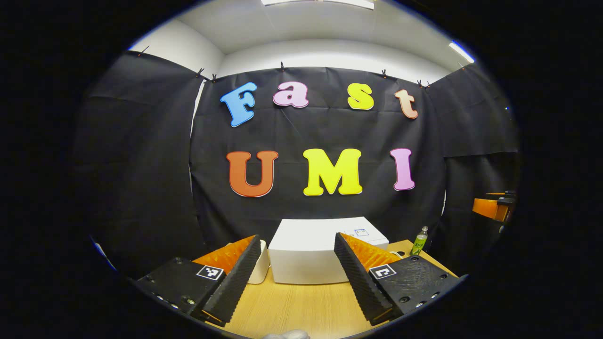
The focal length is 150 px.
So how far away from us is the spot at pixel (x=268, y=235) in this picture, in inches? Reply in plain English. Maybe 30.7 in.
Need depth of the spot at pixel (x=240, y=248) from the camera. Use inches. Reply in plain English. Roughly 4.4 in.
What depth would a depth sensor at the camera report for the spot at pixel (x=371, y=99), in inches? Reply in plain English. Roughly 32.4 in from the viewpoint.
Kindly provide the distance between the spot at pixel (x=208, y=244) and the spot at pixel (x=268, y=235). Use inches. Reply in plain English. Roughly 17.8 in in a straight line.
